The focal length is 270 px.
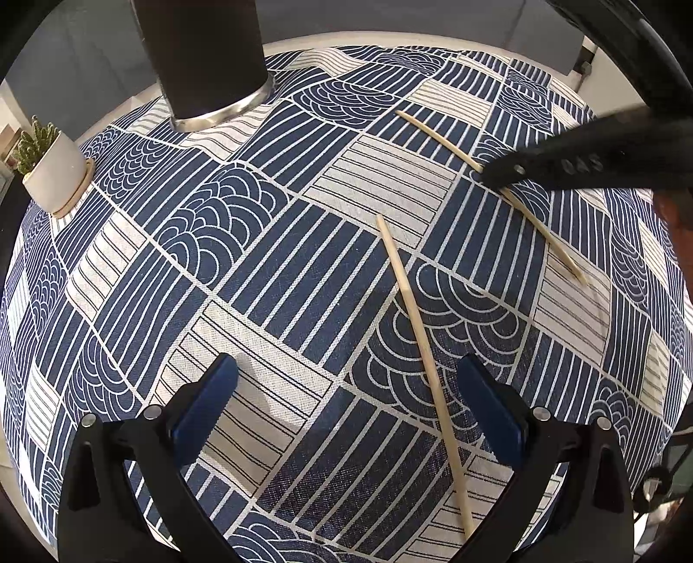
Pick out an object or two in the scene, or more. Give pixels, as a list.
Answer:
- cup (203, 56)
- white pot (51, 169)

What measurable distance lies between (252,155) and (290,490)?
0.197m

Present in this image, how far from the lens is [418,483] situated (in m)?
0.089

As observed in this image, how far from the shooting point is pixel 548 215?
0.480ft

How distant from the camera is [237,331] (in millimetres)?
116

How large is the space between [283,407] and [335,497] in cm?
4.8

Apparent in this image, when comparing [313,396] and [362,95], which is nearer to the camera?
[313,396]

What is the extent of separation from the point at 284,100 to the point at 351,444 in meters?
0.252

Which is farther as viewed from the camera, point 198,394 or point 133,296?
point 133,296

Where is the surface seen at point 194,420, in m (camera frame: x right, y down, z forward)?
(-0.048, 0.044, 0.067)

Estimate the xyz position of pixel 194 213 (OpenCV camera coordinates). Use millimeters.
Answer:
(-94, -43, 143)

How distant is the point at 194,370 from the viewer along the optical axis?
107 millimetres

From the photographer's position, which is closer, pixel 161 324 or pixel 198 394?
pixel 198 394

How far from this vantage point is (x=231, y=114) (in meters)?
0.185

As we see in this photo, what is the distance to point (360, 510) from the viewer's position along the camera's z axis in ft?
0.277

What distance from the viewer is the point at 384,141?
6.58 inches

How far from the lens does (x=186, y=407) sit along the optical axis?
67 millimetres

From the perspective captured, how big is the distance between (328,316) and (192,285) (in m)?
0.075
